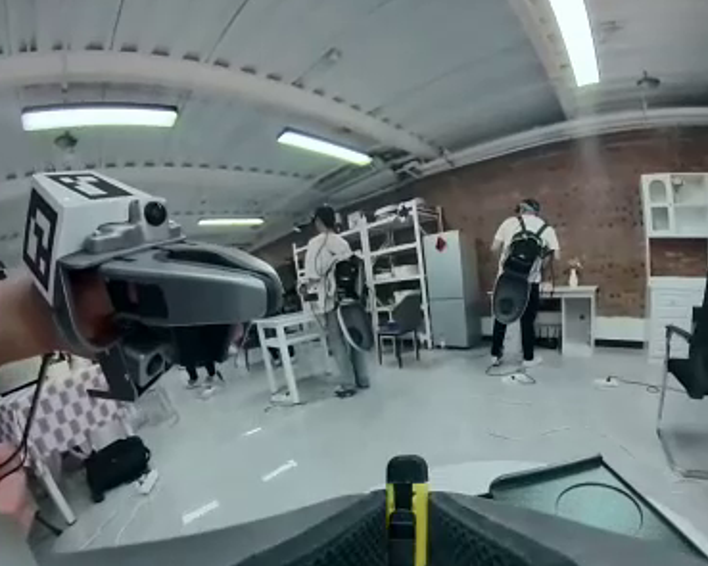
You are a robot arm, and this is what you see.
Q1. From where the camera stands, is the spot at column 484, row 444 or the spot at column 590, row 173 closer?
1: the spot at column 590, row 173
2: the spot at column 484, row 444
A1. 2

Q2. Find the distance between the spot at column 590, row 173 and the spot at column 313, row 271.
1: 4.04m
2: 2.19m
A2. 1

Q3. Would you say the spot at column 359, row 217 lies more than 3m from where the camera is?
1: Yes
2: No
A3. 1

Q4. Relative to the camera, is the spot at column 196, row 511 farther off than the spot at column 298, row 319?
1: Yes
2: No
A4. 2

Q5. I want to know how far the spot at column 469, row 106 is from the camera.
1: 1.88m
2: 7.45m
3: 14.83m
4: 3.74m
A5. 4

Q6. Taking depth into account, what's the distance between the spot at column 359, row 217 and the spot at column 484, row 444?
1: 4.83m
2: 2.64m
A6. 1

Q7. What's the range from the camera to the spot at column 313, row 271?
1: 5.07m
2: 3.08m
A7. 2

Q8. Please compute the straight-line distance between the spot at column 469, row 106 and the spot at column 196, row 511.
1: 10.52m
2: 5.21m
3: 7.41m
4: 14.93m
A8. 2

